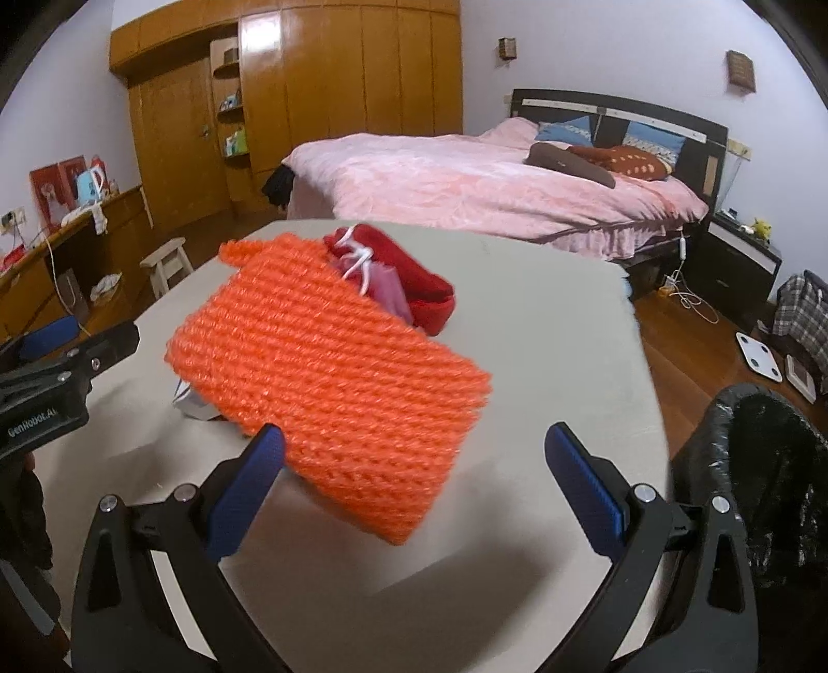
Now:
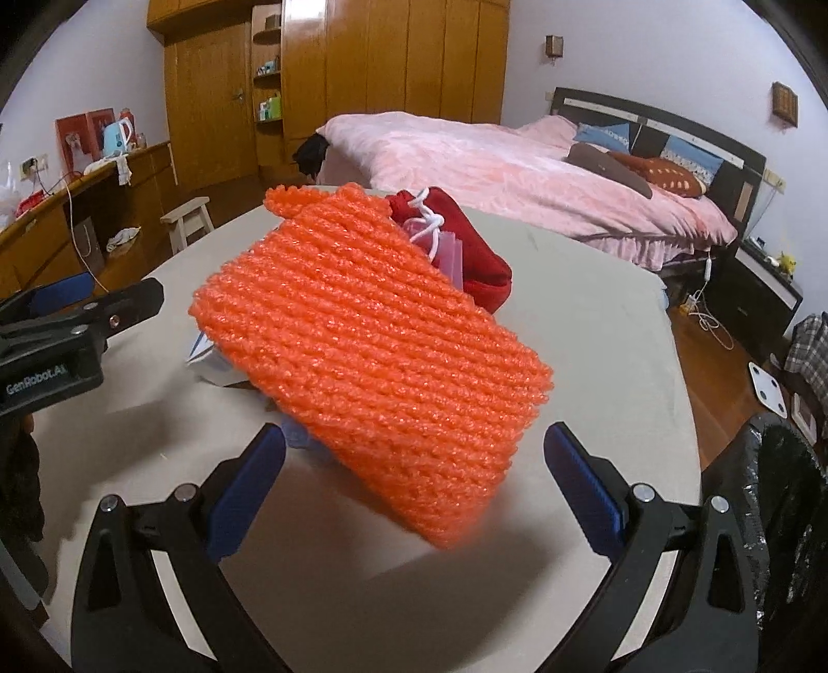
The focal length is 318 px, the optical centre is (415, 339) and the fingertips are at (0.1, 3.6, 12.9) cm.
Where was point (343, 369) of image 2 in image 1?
[289, 394]
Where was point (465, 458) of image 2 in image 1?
[404, 462]
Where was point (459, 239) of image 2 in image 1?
[392, 266]
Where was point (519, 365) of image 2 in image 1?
[453, 374]
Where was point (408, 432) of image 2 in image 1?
[348, 442]
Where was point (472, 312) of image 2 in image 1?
[402, 332]
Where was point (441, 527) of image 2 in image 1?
[387, 523]
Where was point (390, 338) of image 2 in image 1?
[329, 364]
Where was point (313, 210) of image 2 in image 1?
[256, 261]
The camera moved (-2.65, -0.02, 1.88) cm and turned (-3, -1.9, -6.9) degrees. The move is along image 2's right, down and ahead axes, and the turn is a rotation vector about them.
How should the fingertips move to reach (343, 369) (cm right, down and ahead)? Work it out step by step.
Match in image 1: (289, 394)
Lens distortion: too large to triangulate
Depth by eye: about 11.7 cm
Right of the camera = (x - centre x) * depth / focal length = (343 - 415) * 11.7 / 318 = -2.6 cm
Down from the camera = (y - centre y) * depth / focal length = (369 - 339) * 11.7 / 318 = 1.1 cm
Offset = (right, down, depth) - fingertips = (-2.6, 1.1, 11.7) - (0.1, 3.6, 12.9) = (-2.7, -2.5, -1.2) cm
Between the fingers? no
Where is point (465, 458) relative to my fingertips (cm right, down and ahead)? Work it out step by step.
Match in image 1: (404, 462)
Lens distortion: small
With the camera's turn undone = (404, 462) rotated by (3, 1.9, 6.9) degrees = (401, 442)
Shift in x = 401 - 465 = -64 px
Pixels from centre = 401 - 415 = -14 px
Depth = (focal length * move right - pixels from centre * move ahead) / shift = (318 * (-2.65) - (-14) * 1.88) / (-64) = (-842.7 - (-26.32)) / (-64) = -816.38 / (-64) = 12.8 cm
Right of the camera: about 2.1 cm
Down from the camera: about 5.1 cm
Offset = (right, down, depth) - fingertips = (2.1, 5.1, 12.8) - (0.1, 3.6, 12.9) = (2.0, 1.5, -0.1) cm
Between the fingers? maybe
